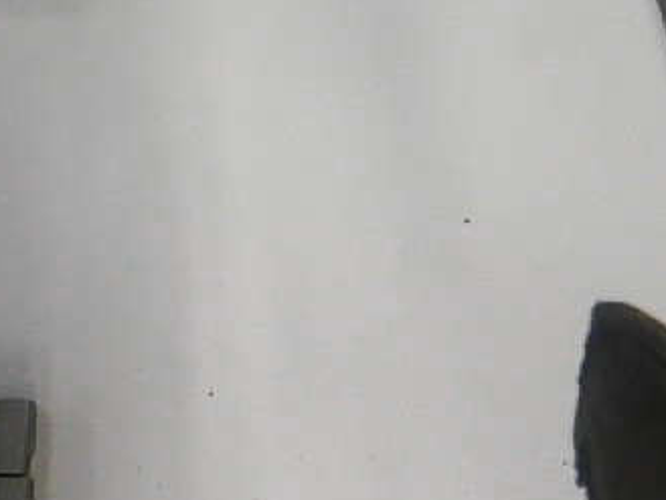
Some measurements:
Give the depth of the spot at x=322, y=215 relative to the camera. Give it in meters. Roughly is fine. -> Depth: 0.30 m.
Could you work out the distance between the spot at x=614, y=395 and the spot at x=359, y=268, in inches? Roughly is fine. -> They're about 8 in apart.
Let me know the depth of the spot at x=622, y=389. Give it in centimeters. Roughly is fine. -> 10 cm or so.
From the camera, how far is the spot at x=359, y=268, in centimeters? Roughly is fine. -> Its depth is about 30 cm.
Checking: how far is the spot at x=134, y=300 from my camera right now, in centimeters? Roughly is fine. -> Estimated at 28 cm.
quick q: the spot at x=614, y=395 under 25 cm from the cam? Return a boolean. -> True
